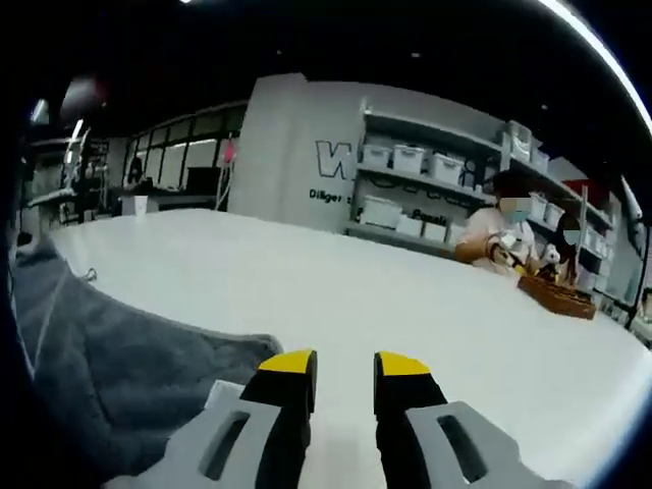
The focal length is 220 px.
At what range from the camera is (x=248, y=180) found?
8.378ft

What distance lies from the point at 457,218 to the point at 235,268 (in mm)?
2622

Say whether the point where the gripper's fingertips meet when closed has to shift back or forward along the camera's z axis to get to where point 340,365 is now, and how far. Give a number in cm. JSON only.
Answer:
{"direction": "forward", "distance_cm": 5.9}

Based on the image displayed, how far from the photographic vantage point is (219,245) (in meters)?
0.475

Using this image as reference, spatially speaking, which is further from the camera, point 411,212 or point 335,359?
point 411,212

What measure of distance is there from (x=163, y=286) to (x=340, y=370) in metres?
0.267

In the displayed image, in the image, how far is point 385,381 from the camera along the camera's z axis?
8.1 centimetres

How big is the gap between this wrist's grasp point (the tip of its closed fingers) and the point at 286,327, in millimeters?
128

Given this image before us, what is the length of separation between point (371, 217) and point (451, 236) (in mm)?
892

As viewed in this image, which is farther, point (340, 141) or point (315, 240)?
point (340, 141)

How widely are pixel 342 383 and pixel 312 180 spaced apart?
8.782 feet

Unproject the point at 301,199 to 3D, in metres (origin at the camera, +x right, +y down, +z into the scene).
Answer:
(-0.485, -0.709, 2.675)

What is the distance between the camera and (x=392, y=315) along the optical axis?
0.998 feet

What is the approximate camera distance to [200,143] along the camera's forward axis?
325.7 centimetres

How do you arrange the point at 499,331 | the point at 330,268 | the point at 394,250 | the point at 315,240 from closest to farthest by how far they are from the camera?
the point at 499,331 → the point at 330,268 → the point at 315,240 → the point at 394,250

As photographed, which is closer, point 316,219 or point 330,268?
point 330,268

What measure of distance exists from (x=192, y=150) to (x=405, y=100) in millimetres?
4065

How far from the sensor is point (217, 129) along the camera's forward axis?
3.157 m

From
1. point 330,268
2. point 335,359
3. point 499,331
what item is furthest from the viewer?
point 330,268

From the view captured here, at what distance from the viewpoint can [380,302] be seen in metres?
0.343

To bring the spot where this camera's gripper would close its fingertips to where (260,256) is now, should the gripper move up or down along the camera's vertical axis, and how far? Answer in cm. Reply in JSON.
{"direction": "up", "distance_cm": 5.2}

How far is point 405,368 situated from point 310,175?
2.744m

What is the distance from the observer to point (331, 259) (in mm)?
536

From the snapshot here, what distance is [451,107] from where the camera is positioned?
6.769 feet

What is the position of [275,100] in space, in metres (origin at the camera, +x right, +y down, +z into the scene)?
(-0.857, -2.085, 2.280)

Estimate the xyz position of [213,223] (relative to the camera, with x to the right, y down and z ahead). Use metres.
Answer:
(-0.470, -0.116, 0.706)

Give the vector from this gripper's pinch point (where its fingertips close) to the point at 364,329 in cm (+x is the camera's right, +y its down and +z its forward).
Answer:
(2.0, 3.8, 12.8)
